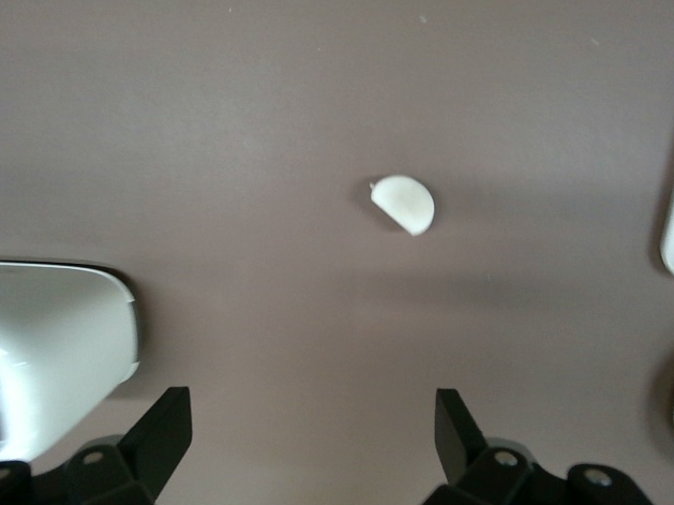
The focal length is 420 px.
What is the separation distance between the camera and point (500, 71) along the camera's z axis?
0.396 meters

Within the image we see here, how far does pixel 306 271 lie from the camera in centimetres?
44.2

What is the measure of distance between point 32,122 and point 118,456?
438 mm

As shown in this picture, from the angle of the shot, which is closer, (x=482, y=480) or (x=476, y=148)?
(x=482, y=480)

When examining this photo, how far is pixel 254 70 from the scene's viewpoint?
40.0cm

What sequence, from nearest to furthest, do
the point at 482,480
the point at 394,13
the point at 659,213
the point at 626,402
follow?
the point at 482,480 < the point at 394,13 < the point at 659,213 < the point at 626,402

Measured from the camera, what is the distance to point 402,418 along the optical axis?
1.559 feet

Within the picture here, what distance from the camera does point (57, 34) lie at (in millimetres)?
398

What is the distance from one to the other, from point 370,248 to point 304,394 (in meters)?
0.184

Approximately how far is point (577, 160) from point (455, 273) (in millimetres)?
164

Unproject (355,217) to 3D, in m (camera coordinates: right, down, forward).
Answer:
(0.019, -0.036, 0.429)

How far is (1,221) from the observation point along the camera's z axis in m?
0.437

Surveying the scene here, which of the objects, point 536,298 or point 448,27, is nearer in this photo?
point 448,27

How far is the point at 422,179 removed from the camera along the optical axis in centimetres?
41.9

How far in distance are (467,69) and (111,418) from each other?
1.790ft

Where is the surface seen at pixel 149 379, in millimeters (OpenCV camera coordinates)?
(-214, 145, 472)

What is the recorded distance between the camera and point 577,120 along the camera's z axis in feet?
1.324
